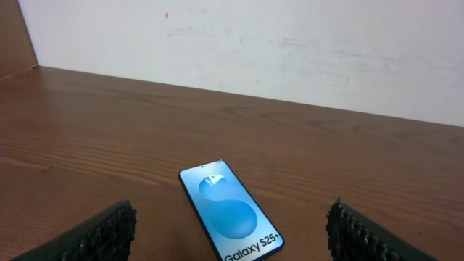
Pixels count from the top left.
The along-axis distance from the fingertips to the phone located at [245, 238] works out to 4.2 inches.
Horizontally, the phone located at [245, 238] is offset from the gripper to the right.
